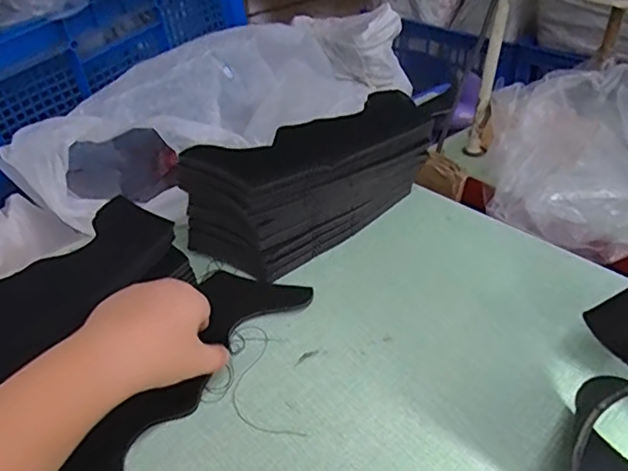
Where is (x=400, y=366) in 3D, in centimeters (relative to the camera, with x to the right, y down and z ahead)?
(6.9, 10.5, 44.8)

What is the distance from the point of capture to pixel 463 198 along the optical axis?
76.6cm

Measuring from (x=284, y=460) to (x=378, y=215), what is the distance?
1.003 feet

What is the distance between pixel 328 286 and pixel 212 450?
0.619ft

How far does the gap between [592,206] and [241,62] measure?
17.81 inches

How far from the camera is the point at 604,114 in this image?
74.0 cm

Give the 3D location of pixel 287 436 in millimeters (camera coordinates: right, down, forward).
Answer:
(-19, 145, 401)

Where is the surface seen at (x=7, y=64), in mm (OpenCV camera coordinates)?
(-379, -212, 692)

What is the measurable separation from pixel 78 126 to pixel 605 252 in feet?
1.964

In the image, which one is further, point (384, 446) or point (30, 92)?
point (30, 92)

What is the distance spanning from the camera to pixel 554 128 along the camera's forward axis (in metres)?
0.687

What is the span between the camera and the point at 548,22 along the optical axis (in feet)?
6.052

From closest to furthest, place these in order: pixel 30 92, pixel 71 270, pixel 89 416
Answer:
pixel 89 416 < pixel 71 270 < pixel 30 92

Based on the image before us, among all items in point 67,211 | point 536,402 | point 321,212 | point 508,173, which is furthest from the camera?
point 508,173

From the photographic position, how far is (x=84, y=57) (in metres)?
0.781

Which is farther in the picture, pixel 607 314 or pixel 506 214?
pixel 506 214

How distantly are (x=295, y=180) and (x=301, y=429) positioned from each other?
21.8cm

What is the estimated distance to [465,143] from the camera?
0.835m

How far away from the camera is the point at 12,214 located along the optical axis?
62.5cm

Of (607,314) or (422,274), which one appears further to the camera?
(422,274)

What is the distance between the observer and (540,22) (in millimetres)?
1863

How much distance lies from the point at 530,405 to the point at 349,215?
0.816 ft

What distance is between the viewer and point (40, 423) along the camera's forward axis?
12.46 inches
